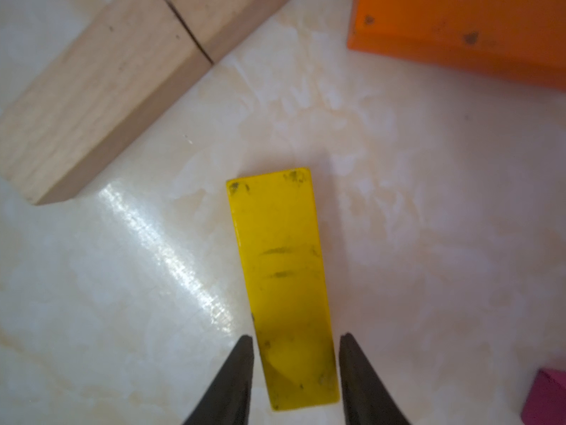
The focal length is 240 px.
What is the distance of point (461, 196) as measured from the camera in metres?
0.09

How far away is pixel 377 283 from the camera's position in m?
0.10

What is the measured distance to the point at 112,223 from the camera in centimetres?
10.0

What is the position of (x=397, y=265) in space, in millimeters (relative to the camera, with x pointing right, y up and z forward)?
(49, -21, 100)

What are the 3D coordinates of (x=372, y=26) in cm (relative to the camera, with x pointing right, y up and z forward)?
(2.7, 5.2, 7.1)

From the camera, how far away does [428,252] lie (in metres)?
0.10

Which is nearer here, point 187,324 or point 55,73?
point 55,73

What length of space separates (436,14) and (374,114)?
3.1 centimetres

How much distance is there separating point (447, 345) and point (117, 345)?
152 millimetres

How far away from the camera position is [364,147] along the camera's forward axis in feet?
0.30

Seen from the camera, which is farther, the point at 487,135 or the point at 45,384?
the point at 45,384

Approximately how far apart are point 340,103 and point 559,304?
0.13 meters

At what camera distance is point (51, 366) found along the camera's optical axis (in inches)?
4.48

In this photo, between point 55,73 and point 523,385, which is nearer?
point 55,73

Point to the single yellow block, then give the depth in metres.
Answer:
[279, 257], 0.082 metres

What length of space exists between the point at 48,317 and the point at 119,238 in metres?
0.05

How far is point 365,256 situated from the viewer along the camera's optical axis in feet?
0.33

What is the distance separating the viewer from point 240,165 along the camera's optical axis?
9.3cm
